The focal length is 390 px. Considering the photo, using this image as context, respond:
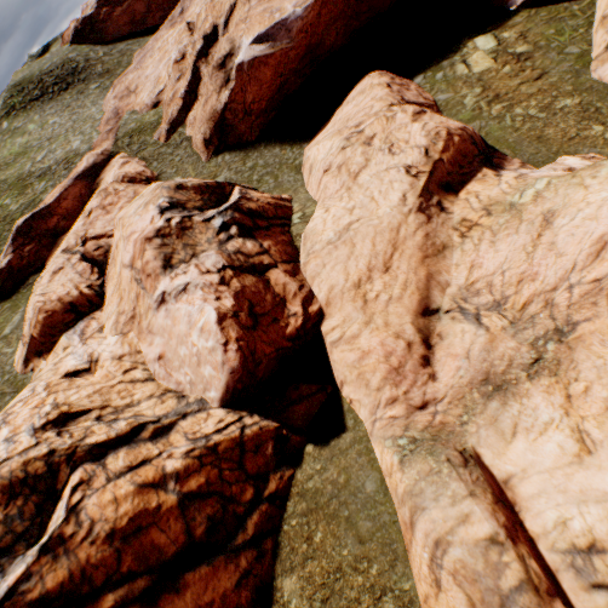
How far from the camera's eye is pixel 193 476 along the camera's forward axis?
593 inches

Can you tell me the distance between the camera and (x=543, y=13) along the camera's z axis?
27.4m

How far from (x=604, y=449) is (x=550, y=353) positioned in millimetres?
3108

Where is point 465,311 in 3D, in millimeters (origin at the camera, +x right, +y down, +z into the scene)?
(6599, 264, 16258)

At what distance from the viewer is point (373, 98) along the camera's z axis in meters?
25.1

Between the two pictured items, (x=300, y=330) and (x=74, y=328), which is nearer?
(x=300, y=330)

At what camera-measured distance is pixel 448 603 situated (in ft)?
39.9

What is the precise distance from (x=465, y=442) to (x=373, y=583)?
5656 millimetres

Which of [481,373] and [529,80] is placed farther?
[529,80]

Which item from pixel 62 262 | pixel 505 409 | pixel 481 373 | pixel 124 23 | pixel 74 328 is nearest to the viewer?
pixel 505 409

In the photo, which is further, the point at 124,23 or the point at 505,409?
the point at 124,23

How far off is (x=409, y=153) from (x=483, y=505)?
52.3 feet

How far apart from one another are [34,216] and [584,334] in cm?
3846

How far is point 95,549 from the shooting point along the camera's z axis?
42.6 feet

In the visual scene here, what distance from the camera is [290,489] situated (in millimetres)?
16127

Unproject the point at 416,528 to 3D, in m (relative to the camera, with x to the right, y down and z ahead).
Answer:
(3.56, 7.17, 13.12)

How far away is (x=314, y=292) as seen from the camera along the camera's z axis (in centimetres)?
1966

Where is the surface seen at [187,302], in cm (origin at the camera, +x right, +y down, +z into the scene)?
(-558, -14, 1818)

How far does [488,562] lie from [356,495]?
4.97m

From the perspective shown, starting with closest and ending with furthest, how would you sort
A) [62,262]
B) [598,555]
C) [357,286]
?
[598,555] < [357,286] < [62,262]

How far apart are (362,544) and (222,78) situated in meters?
32.9

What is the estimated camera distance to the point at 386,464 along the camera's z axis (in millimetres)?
14942

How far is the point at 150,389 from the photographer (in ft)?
62.6
